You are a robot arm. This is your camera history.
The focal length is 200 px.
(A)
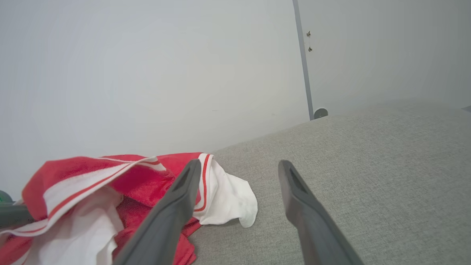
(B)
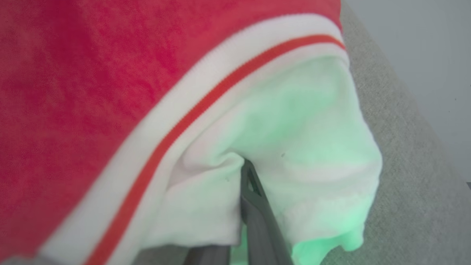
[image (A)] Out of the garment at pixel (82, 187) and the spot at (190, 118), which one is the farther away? The spot at (190, 118)
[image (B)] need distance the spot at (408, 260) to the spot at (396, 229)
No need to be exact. Approx. 1 inch
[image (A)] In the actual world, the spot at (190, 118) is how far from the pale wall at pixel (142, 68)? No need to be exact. Approx. 7 inches
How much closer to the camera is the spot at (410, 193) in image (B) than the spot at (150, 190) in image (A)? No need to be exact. 3 inches
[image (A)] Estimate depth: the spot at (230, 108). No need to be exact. Approx. 21 inches
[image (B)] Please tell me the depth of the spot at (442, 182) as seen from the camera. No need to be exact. Approx. 6 inches
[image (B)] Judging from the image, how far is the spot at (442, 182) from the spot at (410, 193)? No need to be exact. Approx. 2 inches
